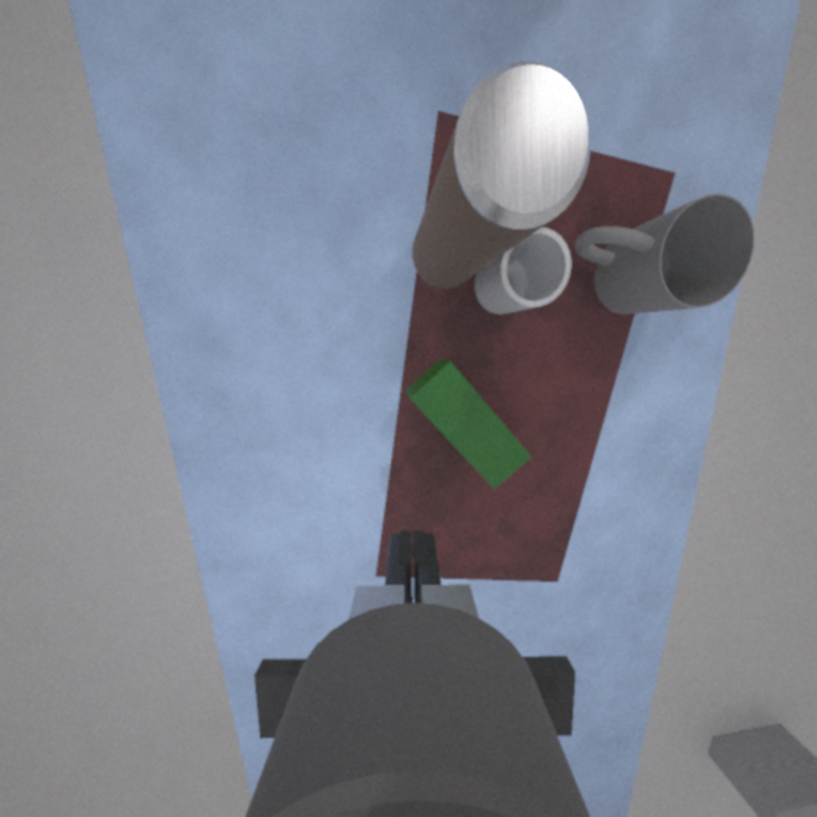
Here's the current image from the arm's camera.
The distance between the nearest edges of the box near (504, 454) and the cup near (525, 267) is 2 in.
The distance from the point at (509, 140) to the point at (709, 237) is 9 in.
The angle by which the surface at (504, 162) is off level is 0°.
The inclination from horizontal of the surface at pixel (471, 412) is 0°.
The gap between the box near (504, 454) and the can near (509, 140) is 2 in.
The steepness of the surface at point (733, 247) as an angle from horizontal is 90°.
